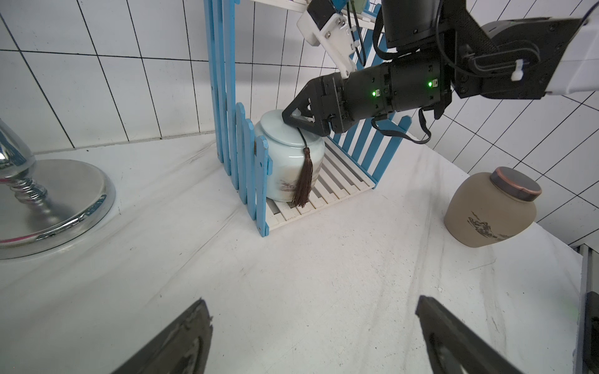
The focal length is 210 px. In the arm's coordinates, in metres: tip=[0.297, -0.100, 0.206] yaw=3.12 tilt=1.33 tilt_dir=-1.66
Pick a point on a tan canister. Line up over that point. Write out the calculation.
Tan canister: pixel (489, 210)
Spot straight below the gripper: below the image
Gap right in the image ≈ 0.359 m
Gap up in the image ≈ 0.217 m
Image right, in the arm's axes = (cos(yaw), sin(yaw)) = (cos(3.12), sin(3.12)) = (-1.000, 0.022)
Image up, in the arm's axes = (-sin(yaw), cos(yaw)) = (-0.022, -1.000)
Move = gap right · image right + gap up · image up = 0.359 · (-1.000, 0.022) + 0.217 · (-0.022, -1.000) = (-0.364, -0.209) m
Target = tip + move = (0.297, -0.100) + (-0.364, -0.209) = (-0.067, -0.309) m
Distance to move = √((-0.364)² + (-0.209)²) = 0.420 m
Lined up already (within 0.02 m)? 0.420 ≥ 0.02, so no
